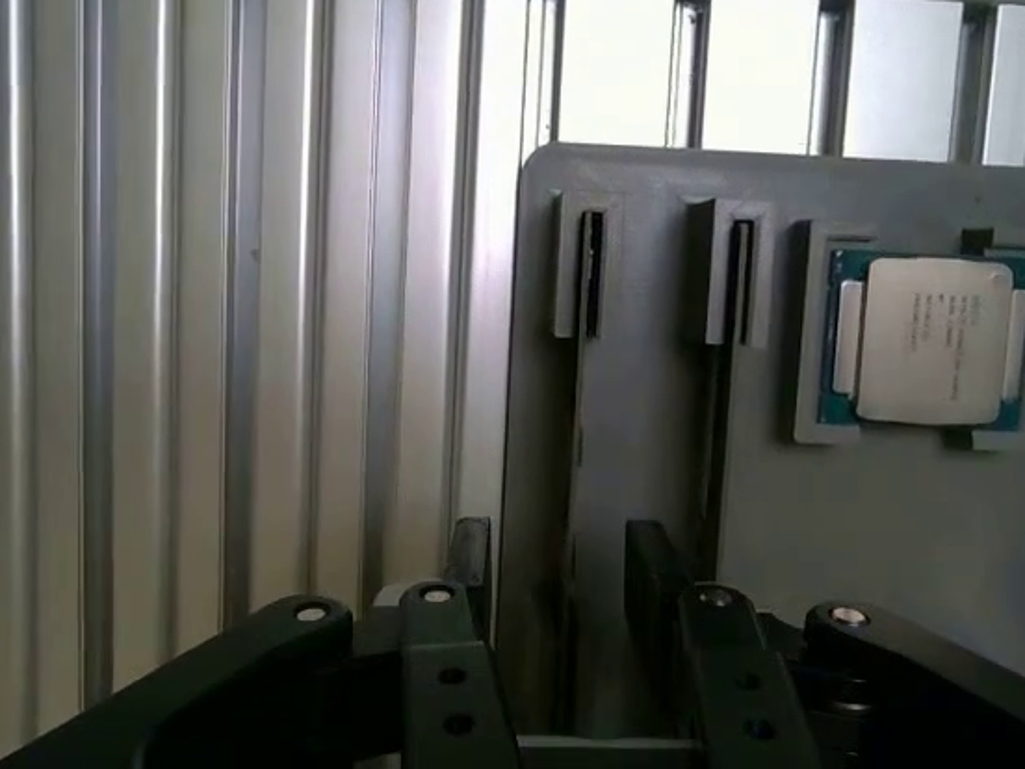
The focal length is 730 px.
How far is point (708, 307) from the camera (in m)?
0.175
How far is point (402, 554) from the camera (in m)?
0.208
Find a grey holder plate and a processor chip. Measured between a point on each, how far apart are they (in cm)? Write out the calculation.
Grey holder plate: pixel (871, 530), depth ≈ 20.1 cm
Processor chip: pixel (927, 342), depth ≈ 18.3 cm
Offset in the image plane ≈ 5.2 cm
Depth offset = 20.1 - 18.3 = 1.8 cm
Straight-line distance = √(offset in the image plane² + depth offset²) = √(5.2² + 1.8²) = 5.5 cm
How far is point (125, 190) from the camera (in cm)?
20.0
